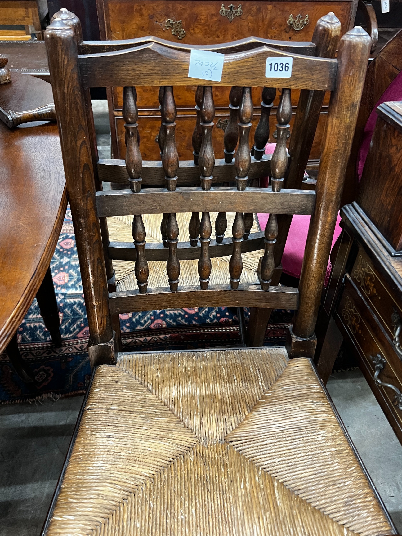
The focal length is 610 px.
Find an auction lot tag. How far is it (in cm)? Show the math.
Position in the image: (206, 65)
Edges: (189, 61), (222, 68)
Size in the image = √((222 - 189)² + (68 - 61)²) = 34 px
Actual size ≈ 4.7 cm
Distance = focal length · actual size / size in the image = 610 · 4.7 / 34 = 84.3 cm
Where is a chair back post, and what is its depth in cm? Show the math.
Position in the image: (79, 184)
Edges: (58, 21), (103, 361)
Size in the image = √((103 - 58)² + (361 - 21)²) = 343 px
Actual size ≈ 52.5 cm
Distance = focal length · actual size / size in the image = 610 · 52.5 / 343 = 93.4 cm
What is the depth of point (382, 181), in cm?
103.1
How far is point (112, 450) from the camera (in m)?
0.984
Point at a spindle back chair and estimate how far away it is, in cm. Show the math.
Position in the image: (209, 171)
Edges: (78, 240), (362, 80)
Size in the image = √((362 - 78)² + (240 - 80)²) = 326 px
Actual size ≈ 52.2 cm
Distance = focal length · actual size / size in the image = 610 · 52.2 / 326 = 97.7 cm
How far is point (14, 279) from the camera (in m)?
0.912
